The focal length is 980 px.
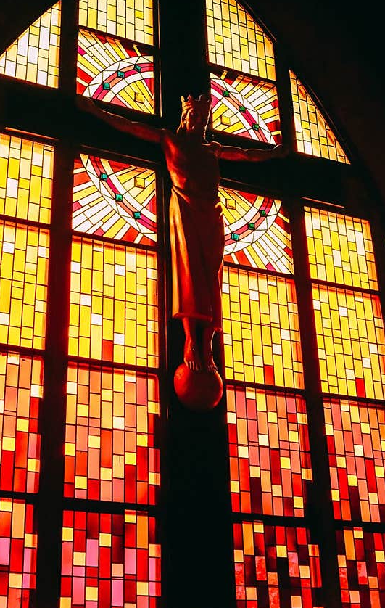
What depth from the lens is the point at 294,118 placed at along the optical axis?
7.25 metres

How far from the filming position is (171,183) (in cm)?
635

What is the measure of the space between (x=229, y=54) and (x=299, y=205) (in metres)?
1.30

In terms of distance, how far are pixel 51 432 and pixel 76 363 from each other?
454mm

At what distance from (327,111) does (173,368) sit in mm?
2663

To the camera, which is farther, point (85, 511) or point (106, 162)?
point (106, 162)

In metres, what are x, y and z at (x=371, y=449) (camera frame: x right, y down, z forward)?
(1.13, 0.92, 6.28)

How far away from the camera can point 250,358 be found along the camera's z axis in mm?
6147

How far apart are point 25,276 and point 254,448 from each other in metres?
1.69

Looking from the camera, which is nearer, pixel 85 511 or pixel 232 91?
pixel 85 511

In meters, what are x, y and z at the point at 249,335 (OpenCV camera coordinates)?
(0.36, 0.20, 6.21)

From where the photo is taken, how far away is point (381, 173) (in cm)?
725

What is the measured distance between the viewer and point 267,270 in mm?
6490

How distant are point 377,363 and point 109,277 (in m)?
1.95

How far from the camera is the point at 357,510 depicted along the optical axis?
6.04 meters

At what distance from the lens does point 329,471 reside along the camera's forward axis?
6047 mm

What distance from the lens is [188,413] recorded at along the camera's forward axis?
18.6 ft

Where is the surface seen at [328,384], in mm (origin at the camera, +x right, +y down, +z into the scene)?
(876, 518, 6357)

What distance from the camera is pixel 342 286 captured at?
22.1 ft

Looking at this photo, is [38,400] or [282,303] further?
[282,303]

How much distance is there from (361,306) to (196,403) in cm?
171
